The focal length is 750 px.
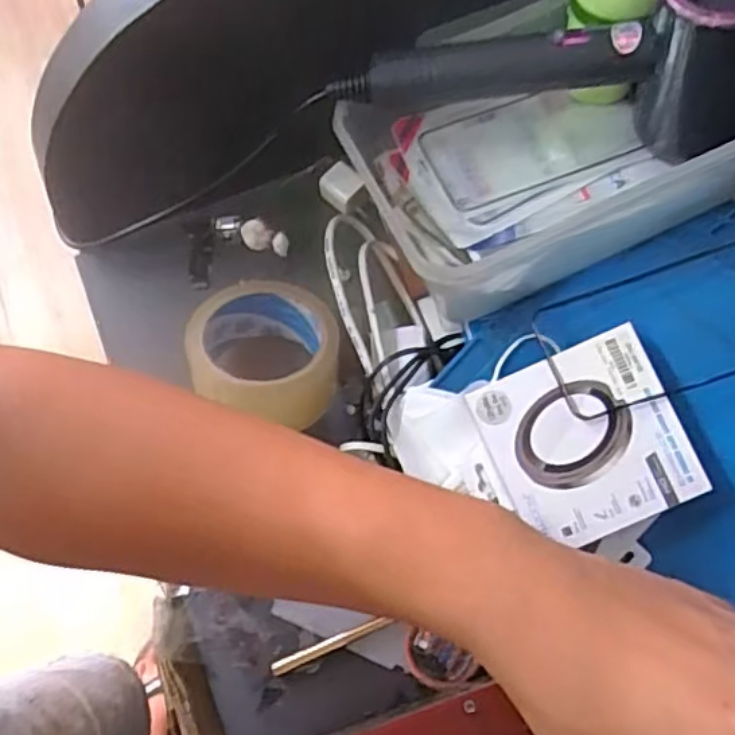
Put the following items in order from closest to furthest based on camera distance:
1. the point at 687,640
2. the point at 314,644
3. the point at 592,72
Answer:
the point at 687,640, the point at 592,72, the point at 314,644

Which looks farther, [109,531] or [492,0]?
[492,0]

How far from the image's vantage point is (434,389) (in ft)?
1.571

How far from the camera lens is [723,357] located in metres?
0.449

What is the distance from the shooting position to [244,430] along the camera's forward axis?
30.1 cm

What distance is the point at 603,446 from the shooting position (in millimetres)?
423

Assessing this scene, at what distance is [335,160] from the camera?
0.581 meters

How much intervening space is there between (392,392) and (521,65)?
0.210 m

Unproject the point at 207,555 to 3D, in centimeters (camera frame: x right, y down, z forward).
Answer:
(-6.3, 7.5, 29.5)

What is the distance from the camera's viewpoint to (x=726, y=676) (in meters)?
0.262

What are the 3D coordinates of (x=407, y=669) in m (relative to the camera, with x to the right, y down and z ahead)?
(0.025, 0.192, 0.471)

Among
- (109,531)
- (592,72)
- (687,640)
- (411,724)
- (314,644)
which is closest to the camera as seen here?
(687,640)

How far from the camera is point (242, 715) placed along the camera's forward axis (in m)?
0.471

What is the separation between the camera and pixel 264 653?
1.576ft

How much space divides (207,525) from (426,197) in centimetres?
27.8

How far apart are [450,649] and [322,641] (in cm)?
8.2

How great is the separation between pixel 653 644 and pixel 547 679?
0.040 metres

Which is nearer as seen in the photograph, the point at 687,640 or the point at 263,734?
the point at 687,640

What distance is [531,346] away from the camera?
467 mm

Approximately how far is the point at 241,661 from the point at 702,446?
0.319 meters

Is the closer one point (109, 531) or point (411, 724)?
point (109, 531)

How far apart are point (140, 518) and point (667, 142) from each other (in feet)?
1.301

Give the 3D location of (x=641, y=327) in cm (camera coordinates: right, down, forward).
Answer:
(16.8, -2.4, 46.0)
